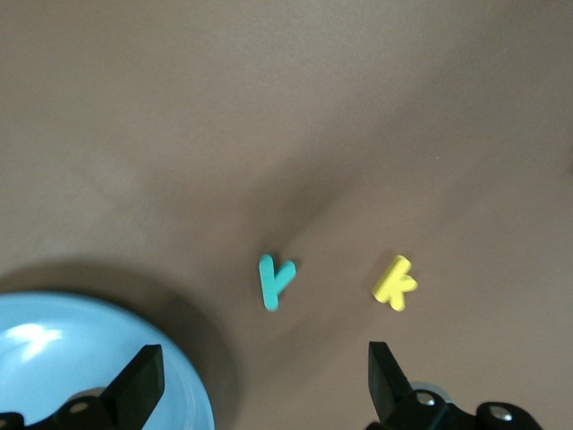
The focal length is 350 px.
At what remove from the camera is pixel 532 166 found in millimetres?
221

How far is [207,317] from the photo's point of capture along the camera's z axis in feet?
0.755

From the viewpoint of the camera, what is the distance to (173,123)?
197 mm

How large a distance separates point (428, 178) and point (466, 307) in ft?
0.329

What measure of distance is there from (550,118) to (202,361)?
0.903 feet

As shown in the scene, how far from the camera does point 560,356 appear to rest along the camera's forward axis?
26.4 centimetres

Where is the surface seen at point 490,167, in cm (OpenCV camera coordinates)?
(12.8, -3.2, 21.9)

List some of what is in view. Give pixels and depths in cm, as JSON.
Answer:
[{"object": "blue plate", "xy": [64, 359], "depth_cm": 22.4}]

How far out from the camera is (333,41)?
19.3 cm

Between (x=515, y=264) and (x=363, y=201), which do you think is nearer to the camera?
(x=363, y=201)

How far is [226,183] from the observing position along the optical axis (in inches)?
8.21

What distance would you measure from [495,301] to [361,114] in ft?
0.542

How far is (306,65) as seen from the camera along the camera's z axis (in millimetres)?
195

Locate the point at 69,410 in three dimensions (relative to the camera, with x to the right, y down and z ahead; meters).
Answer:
(-0.065, 0.056, 0.101)

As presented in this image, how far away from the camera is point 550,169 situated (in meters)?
0.223

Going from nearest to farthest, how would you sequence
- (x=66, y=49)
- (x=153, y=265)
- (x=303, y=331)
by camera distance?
(x=66, y=49)
(x=153, y=265)
(x=303, y=331)

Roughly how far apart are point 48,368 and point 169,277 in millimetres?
101

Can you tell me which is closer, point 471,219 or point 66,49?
point 66,49
